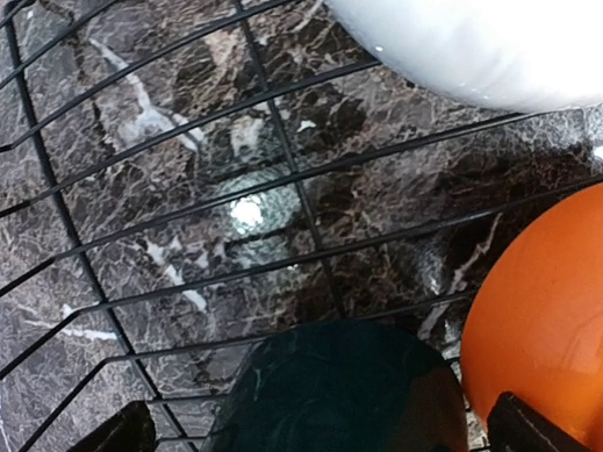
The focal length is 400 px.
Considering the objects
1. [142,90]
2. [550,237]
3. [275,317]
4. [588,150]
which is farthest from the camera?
[275,317]

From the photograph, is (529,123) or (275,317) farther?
(275,317)

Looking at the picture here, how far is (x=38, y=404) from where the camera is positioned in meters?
0.23

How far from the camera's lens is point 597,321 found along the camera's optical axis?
72 mm

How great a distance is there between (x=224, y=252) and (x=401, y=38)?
0.11 m

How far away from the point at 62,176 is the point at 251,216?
9.6 centimetres

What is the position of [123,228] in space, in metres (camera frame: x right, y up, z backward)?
(-0.079, -0.001, -0.166)

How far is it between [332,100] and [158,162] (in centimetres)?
7.3

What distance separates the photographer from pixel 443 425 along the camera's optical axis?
0.10m

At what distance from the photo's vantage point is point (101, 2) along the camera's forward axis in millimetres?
134

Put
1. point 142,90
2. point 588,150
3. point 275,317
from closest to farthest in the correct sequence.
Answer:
point 588,150 → point 142,90 → point 275,317

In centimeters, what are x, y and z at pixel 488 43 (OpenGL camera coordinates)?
(3.4, 3.3, -6.1)

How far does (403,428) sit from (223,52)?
13.2 centimetres

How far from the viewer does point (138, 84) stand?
143 mm

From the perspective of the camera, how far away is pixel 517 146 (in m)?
0.12

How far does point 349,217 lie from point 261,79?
0.06 metres

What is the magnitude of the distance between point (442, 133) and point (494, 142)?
0.02 metres

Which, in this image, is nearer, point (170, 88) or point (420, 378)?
point (420, 378)

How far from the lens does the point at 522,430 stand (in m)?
0.07

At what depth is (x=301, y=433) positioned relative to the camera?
0.278 feet

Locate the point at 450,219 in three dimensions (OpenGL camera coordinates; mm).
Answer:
(52, 2, -133)

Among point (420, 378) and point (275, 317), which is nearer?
point (420, 378)

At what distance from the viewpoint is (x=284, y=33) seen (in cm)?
12.8
